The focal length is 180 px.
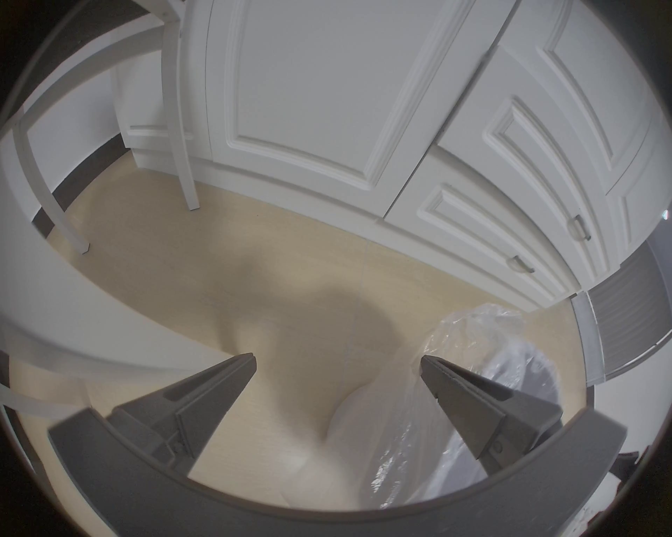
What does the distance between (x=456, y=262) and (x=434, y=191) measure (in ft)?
0.757

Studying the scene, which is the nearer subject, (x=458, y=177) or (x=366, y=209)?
(x=458, y=177)

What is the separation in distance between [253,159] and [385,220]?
0.297 metres

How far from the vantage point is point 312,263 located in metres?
0.370

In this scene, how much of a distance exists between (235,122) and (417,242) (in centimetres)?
45.6

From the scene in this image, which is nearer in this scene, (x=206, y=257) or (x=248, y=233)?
(x=206, y=257)

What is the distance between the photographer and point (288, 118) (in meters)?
0.239

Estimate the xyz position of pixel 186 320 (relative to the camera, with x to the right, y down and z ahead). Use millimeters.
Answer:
(-251, 87, 244)

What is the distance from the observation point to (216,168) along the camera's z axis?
1.141ft

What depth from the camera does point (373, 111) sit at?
0.683 feet

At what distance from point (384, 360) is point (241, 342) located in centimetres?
25.1

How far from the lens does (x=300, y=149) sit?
282 millimetres

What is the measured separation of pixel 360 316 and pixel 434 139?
1.075 ft

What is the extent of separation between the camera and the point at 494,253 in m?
0.357

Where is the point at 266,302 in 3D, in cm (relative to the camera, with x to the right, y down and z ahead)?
(-12.1, 6.0, 30.4)

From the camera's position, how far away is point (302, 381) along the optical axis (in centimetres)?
25.6

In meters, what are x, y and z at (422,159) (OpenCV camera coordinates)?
(0.141, -0.176, 0.249)

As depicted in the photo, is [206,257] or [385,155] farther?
[206,257]

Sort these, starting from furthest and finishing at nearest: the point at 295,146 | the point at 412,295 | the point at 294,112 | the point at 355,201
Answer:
the point at 412,295, the point at 355,201, the point at 295,146, the point at 294,112

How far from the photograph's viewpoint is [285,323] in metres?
0.295

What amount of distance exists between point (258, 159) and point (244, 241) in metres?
0.168

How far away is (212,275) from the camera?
29.6cm

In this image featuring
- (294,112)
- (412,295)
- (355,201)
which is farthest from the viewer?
(412,295)
